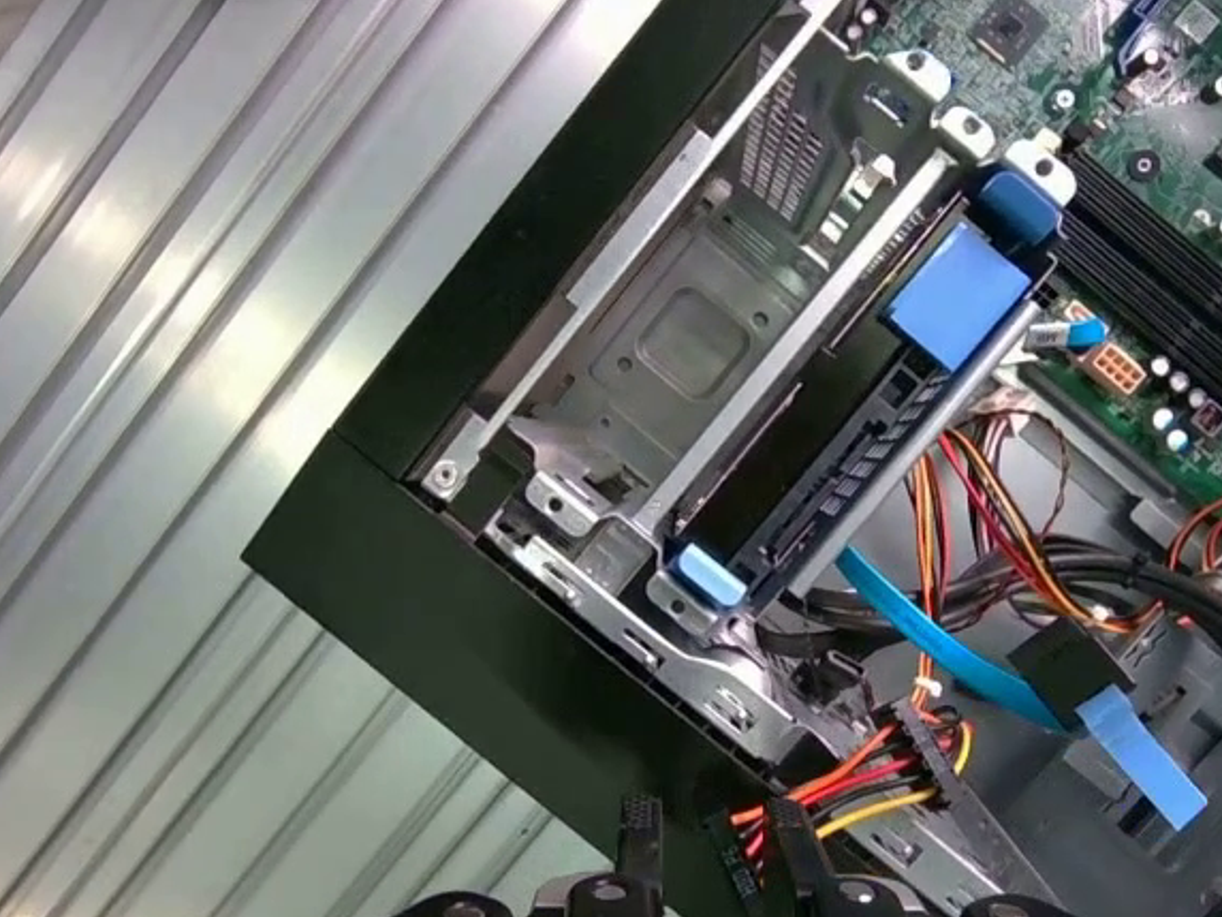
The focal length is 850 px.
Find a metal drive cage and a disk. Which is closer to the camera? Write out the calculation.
Metal drive cage: at (682, 347), depth ≈ 34.0 cm
Disk: at (876, 432), depth ≈ 19.3 cm
Comparison: 19.3 < 34.0
Closer to the camera: disk
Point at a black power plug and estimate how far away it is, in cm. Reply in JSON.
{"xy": [731, 858], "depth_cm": 17.0}
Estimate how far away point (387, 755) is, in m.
0.364
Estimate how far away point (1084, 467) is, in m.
0.332
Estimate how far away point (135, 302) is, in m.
0.352
